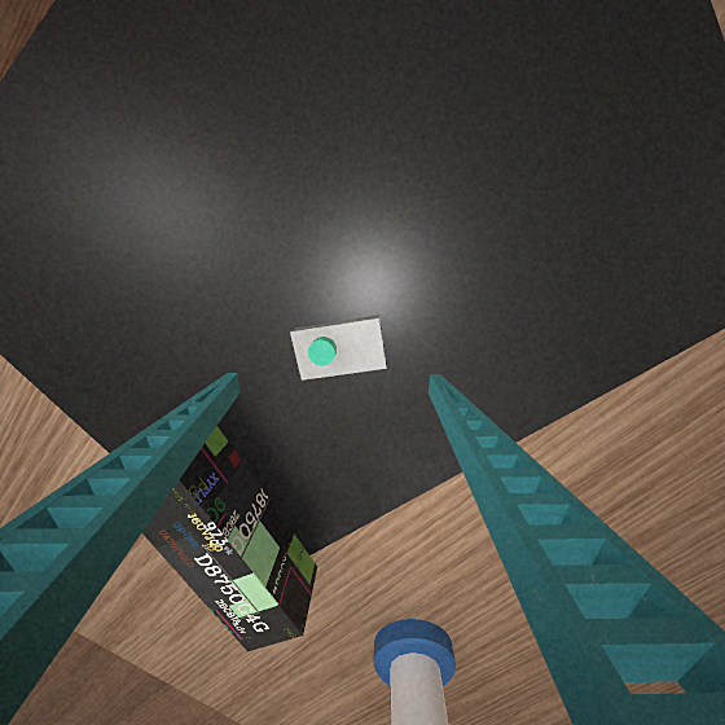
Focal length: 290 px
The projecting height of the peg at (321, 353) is 1.1 centimeters.
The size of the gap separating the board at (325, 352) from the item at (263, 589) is 9.8 centimeters.
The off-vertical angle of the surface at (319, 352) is 90°.
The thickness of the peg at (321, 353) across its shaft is 1.9 centimeters.
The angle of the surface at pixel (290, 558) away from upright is 0°.
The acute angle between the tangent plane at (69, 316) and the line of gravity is 90°.
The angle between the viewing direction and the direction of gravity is 18°.
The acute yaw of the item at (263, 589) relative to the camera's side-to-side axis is 63°.
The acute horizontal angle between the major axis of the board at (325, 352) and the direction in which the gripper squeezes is 10°.
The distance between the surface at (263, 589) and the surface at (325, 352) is 19.8 centimeters.
